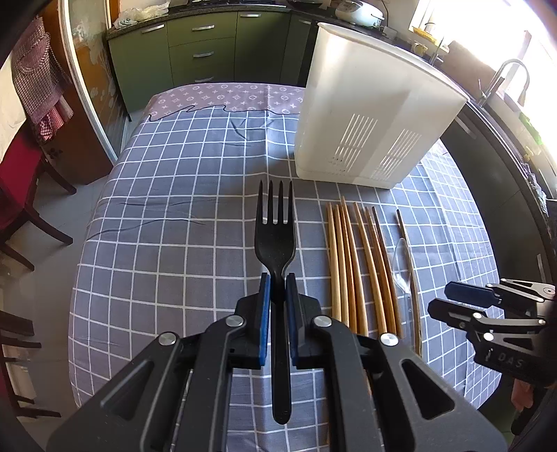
The camera's distance to the spot at [405, 158] comes out to 0.186 m.
Measured from the camera, the closer of the spot at [298, 97] and the spot at [191, 264] is the spot at [191, 264].
The real-world distance between the spot at [244, 309] and the spot at [191, 264] is approximately 0.103 m.
The estimated depth of the spot at [162, 79] from the camera is 1.093 m.
Measured in 3D, the distance from the spot at [405, 158] to the spot at [152, 105] is 0.383 m.
Measured in 3D, the distance from the spot at [162, 79] to the spot at [281, 310] is 1.695 m.
